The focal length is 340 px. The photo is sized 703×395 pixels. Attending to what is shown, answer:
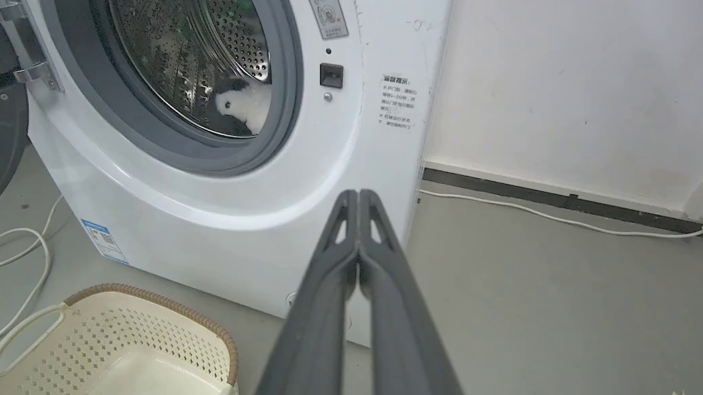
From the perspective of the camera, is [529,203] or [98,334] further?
[529,203]

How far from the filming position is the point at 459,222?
844 millimetres

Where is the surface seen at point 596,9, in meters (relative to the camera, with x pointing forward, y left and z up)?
(0.610, -0.472, 0.361)

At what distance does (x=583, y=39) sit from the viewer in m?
0.645

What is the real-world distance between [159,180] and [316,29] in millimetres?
355

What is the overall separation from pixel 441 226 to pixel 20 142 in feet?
2.614

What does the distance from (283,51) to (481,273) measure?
24.55 inches

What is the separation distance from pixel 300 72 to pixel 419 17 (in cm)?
13.1

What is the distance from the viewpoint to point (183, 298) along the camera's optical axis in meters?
0.653

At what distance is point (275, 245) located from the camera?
47.0 cm

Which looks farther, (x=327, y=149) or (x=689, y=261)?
(x=689, y=261)

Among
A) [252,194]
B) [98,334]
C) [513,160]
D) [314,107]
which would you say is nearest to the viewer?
[314,107]

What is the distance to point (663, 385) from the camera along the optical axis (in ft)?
1.829

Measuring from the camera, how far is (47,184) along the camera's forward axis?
0.909m

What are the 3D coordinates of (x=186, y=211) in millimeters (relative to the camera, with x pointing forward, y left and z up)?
(506, 252, -21)

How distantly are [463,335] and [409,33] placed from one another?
560mm

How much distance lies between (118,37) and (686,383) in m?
1.068

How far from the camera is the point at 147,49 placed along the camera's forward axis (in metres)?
0.486

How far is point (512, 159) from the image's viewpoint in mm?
844

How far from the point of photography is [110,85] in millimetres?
443

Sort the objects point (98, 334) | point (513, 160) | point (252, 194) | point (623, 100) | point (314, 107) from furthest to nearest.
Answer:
point (513, 160)
point (623, 100)
point (98, 334)
point (252, 194)
point (314, 107)

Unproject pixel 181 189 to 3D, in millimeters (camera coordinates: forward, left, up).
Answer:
(492, 254, 13)
